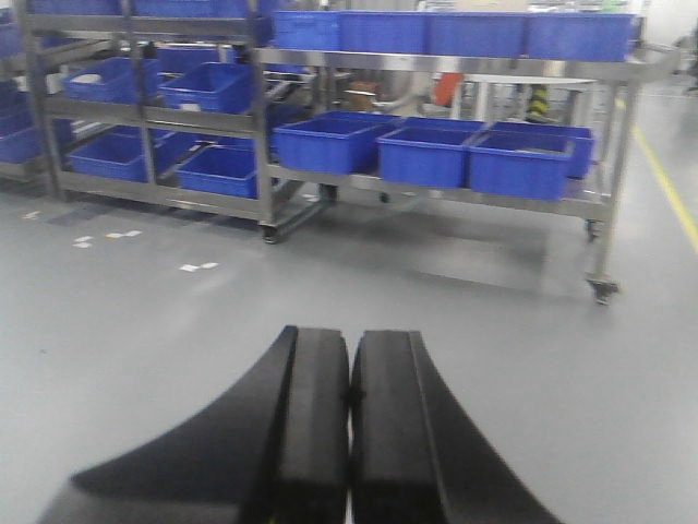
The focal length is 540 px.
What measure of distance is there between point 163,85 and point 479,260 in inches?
65.36

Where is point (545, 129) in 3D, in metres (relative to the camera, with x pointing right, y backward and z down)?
(0.926, -2.369, -0.478)

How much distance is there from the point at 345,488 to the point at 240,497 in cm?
2.3

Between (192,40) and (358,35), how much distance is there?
790 mm

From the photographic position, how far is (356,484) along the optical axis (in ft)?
0.25

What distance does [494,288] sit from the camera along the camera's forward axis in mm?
2107

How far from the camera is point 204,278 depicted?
7.236 ft

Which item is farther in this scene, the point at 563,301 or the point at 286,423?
the point at 563,301

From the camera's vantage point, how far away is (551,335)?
1.80m

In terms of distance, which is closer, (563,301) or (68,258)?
(563,301)

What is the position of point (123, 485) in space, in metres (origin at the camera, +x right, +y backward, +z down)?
(-0.023, -0.061, 0.028)

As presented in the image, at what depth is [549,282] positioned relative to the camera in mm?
2154

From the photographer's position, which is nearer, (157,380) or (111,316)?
(157,380)

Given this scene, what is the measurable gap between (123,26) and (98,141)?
0.77 m

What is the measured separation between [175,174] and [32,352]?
1.18 metres

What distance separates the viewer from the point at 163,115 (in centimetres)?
255.7

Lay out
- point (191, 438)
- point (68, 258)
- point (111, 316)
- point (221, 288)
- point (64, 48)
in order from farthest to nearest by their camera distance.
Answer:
point (64, 48) → point (68, 258) → point (221, 288) → point (111, 316) → point (191, 438)

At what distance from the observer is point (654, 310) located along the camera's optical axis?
1957mm

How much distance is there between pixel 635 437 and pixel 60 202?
9.774 ft

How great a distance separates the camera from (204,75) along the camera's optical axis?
109.38 inches

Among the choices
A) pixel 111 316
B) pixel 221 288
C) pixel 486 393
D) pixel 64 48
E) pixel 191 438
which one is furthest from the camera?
pixel 64 48

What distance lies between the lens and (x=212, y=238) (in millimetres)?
2598

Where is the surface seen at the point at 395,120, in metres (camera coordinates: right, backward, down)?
(0.292, -2.580, -0.564)
